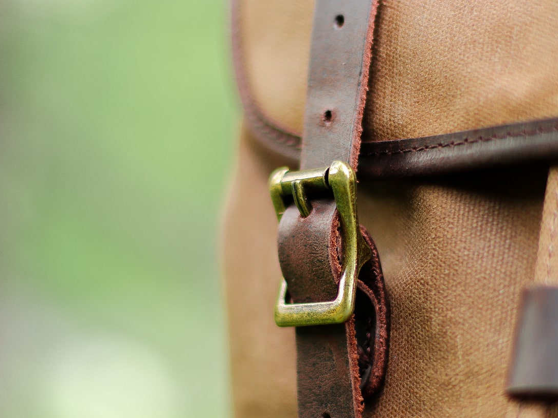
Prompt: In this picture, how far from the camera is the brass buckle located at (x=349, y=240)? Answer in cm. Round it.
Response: approx. 35 centimeters

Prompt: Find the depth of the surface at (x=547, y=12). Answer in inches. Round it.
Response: approx. 13 inches

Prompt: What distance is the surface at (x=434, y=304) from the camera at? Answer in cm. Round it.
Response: approx. 35 centimeters

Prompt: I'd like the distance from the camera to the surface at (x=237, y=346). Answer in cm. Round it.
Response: approx. 43 centimeters

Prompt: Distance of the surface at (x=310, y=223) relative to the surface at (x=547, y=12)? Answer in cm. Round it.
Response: approx. 10 centimeters

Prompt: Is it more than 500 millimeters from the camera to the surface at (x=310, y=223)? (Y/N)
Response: N

